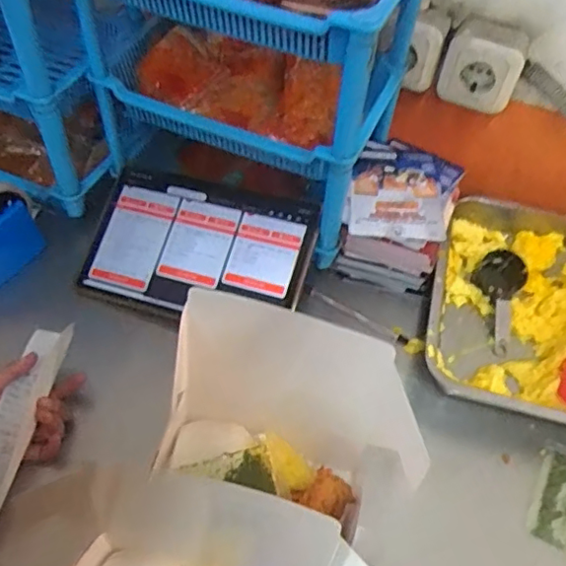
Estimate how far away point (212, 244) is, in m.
0.675
